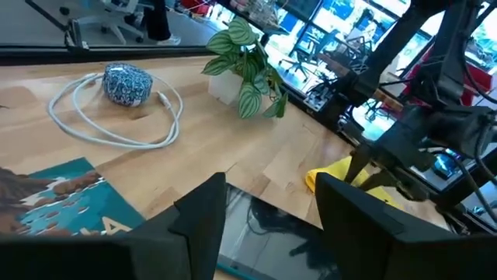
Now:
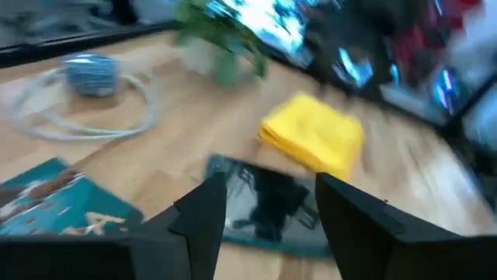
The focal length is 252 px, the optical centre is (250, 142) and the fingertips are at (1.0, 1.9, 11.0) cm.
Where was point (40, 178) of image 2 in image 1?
[66, 175]
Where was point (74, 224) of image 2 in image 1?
[89, 226]
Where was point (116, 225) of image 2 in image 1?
[125, 233]
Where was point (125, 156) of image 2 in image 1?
[144, 168]
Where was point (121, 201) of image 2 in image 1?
[134, 212]
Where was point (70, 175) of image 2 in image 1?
[94, 177]
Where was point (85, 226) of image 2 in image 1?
[98, 230]
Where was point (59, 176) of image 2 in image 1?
[84, 176]
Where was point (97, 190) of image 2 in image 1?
[115, 197]
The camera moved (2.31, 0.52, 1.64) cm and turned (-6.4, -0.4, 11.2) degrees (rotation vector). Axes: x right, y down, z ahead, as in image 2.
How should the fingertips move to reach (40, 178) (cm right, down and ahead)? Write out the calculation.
In image 1: (66, 175)
Lens distortion: small
With the camera's turn undone = (66, 175) rotated by (6.4, 0.4, -11.2) degrees = (79, 181)
Shift in x = 79 - 40 = 39 px
Pixels from centre = 79 - 250 = -171 px
Depth = (focal length × move right - pixels from centre × move ahead) / shift = (252 × 2.31 - (-171) × 1.64) / 39 = (582.12 - (-280.44)) / 39 = 862.56 / 39 = 22.1 cm
Right of the camera ≈ -18.6 cm
Down from the camera ≈ 3.2 cm
From the fingertips = (right, down, depth) - fingertips = (-18.6, 3.2, 22.1) - (1.0, 1.9, 11.0) = (-19.6, 1.3, 11.1) cm
Is that point where the fingertips would close? no
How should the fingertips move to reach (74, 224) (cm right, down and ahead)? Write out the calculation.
In image 1: (89, 226)
Lens distortion: small
With the camera's turn undone = (89, 226) rotated by (6.4, 0.4, -11.2) degrees = (113, 224)
Shift in x = 113 - 74 = 39 px
Pixels from centre = 113 - 250 = -137 px
Depth = (focal length × move right - pixels from centre × move ahead) / shift = (252 × 2.31 - (-137) × 1.64) / 39 = (582.12 - (-224.68)) / 39 = 806.8 / 39 = 20.7 cm
Right of the camera ≈ -14.6 cm
Down from the camera ≈ 6.8 cm
From the fingertips = (right, down, depth) - fingertips = (-14.6, 6.8, 20.7) - (1.0, 1.9, 11.0) = (-15.6, 4.9, 9.7) cm
Is that point where the fingertips would close? no
